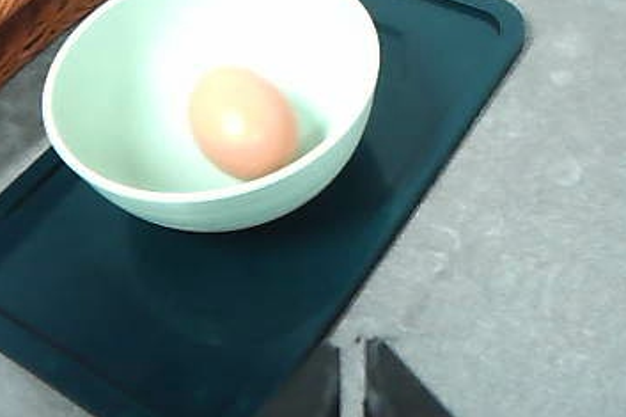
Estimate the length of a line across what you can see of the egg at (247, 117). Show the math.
Actual size ~ 4.3 cm
Edge pixels: (206, 158), (278, 87)
Apparent size = sqrt((278 - 206)**2 + (158 - 87)**2) = 101 px
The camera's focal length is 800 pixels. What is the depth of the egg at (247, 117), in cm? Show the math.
Depth = focal length * actual size / apparent size = 800 * 4.3 / 101 = 34.1 cm
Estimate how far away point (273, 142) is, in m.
0.325
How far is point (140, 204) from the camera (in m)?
0.287
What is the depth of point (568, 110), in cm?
36.7
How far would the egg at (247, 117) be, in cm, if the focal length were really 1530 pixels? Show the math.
Depth = focal length * actual size / apparent size = 1530 * 4.3 / 101 = 65.1 cm
